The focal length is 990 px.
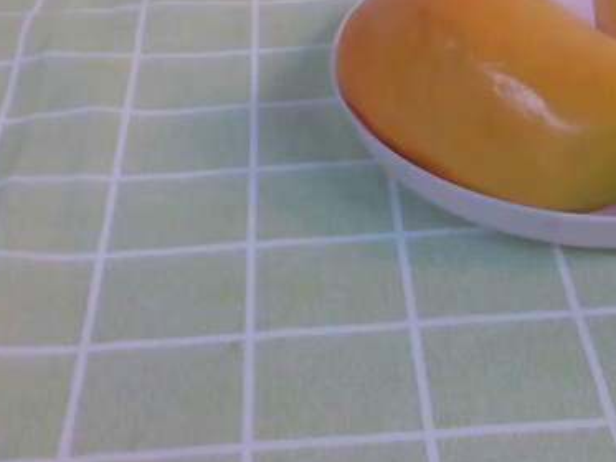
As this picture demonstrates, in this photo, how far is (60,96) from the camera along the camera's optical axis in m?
0.399

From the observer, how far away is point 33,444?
0.270m

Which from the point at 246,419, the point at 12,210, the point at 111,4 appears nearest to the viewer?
the point at 246,419

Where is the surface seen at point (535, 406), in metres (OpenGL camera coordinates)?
(0.061, -0.047, -0.264)

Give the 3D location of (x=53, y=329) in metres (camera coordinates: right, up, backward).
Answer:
(-0.076, -0.029, -0.302)

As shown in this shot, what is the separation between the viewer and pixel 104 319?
0.303 meters

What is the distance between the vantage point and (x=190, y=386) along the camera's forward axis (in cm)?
28.0

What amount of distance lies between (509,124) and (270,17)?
0.178 metres

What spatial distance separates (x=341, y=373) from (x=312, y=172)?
9.4cm

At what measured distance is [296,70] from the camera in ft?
1.317

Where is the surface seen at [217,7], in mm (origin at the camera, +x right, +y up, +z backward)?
(-40, 99, -445)

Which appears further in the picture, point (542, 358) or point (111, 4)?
point (111, 4)

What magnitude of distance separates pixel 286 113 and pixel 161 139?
0.157 feet

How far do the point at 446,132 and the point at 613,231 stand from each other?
57mm

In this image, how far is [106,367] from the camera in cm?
28.9

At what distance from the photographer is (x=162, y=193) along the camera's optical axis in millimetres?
347

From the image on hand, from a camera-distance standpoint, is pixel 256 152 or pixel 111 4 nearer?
pixel 256 152

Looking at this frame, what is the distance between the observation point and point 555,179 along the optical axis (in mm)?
285

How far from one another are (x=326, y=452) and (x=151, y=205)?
4.80 inches

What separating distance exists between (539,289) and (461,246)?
30 millimetres

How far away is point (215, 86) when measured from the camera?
0.396 metres

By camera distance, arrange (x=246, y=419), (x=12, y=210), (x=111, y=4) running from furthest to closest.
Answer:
(x=111, y=4), (x=12, y=210), (x=246, y=419)
